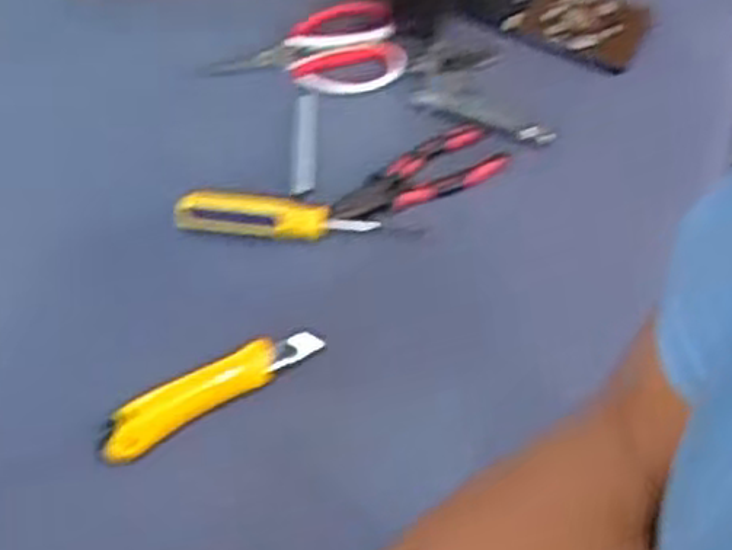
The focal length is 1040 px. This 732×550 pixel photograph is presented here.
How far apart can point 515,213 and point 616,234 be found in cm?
8.3

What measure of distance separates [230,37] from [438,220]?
0.276 meters

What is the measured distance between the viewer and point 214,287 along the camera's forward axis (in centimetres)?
82.7

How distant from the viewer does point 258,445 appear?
2.562ft

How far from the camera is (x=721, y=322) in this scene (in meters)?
0.342

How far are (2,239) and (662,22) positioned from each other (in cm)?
59.0

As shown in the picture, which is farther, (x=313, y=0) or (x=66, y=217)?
(x=313, y=0)

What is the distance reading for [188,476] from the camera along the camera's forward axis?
2.523 ft

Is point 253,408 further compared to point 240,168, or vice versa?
point 240,168

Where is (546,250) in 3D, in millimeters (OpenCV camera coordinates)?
(144, -19, 826)

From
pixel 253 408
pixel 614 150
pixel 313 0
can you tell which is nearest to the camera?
pixel 253 408

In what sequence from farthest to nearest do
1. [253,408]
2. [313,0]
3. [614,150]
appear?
[313,0] → [614,150] → [253,408]

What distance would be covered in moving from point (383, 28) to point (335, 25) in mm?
44

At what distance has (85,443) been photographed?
2.561 feet

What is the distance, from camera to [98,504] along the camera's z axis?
2.494ft

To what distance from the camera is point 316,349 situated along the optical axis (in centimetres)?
79.1

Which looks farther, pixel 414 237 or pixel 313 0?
pixel 313 0

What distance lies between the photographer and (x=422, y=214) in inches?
33.00

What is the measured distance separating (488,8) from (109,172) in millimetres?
369

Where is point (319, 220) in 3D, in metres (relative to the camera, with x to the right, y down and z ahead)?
(-0.037, -0.044, 0.841)

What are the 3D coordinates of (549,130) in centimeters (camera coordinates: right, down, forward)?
(15.4, -12.1, 87.3)

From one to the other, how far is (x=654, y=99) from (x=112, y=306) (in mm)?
482

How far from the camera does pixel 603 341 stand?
2.697 ft
